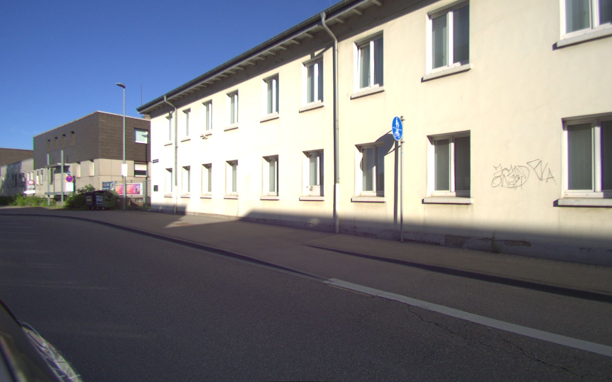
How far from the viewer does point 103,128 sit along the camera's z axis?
84.2ft

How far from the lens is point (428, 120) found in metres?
7.93

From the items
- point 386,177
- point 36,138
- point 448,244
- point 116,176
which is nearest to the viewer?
point 448,244

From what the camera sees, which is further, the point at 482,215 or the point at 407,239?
the point at 407,239

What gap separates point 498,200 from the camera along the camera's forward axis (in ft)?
22.6

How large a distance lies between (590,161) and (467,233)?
8.54 ft

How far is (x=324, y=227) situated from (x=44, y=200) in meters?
36.9

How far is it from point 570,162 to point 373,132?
4.40 metres

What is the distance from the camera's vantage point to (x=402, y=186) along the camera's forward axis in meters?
8.45

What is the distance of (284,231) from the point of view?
427 inches

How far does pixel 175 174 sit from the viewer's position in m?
17.8

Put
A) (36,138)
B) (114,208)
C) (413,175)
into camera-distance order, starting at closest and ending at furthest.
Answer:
(413,175) → (114,208) → (36,138)

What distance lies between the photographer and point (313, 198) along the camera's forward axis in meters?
10.6

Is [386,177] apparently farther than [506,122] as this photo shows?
Yes

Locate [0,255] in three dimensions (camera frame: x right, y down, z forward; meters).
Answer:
(-7.51, 1.58, 7.94)

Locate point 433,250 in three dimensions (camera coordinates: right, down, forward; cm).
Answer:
(313, 139, 756)

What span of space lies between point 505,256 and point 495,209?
0.97 meters

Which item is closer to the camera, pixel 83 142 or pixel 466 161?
pixel 466 161

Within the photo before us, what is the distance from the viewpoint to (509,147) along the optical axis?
674 centimetres

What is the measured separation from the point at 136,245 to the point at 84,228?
6.20 m

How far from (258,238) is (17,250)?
6.53m

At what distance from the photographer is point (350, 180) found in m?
9.56

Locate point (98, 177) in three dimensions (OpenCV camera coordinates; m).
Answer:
(-16.27, -0.98, 25.47)
